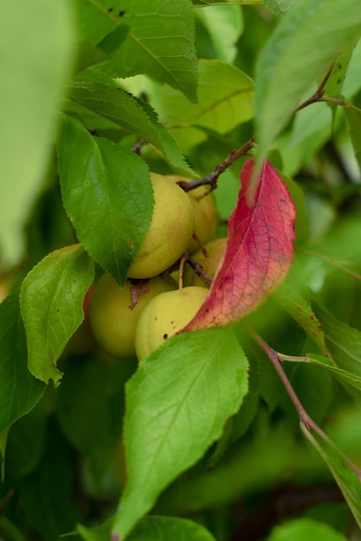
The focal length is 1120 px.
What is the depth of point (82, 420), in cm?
53.9
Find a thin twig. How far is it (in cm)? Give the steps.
Position in the image: (219, 168)
Endpoints: (185, 191), (254, 143)
Size in the image = √((254 − 185)² + (191 − 143)²) = 84 px
Actual size ≈ 3.1 cm
Depth = focal length × actual size ÷ size in the image = 1120 × 3.1 ÷ 84 = 41.3 cm
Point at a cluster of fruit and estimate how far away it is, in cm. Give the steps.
Position in the image: (151, 280)
Endpoints: (117, 358), (205, 187)
Size in the image = √((205 − 117)² + (358 − 187)²) = 192 px
Actual size ≈ 6.7 cm
Depth = focal length × actual size ÷ size in the image = 1120 × 6.7 ÷ 192 = 39.1 cm
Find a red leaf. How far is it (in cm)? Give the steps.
Position in the image: (251, 250)
Endpoints: (223, 324), (279, 175)
Size in the image = √((279 − 223)² + (324 − 175)²) = 159 px
Actual size ≈ 5.1 cm
Depth = focal length × actual size ÷ size in the image = 1120 × 5.1 ÷ 159 = 35.9 cm
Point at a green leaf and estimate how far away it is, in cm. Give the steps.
Position in the image: (177, 413)
Endpoints: (113, 534), (226, 328)
Size in the image = √((226 − 113)² + (534 − 328)²) = 235 px
Actual size ≈ 7.0 cm
Depth = focal length × actual size ÷ size in the image = 1120 × 7.0 ÷ 235 = 33.4 cm
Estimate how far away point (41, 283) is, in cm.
37.4
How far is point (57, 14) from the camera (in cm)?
23.4
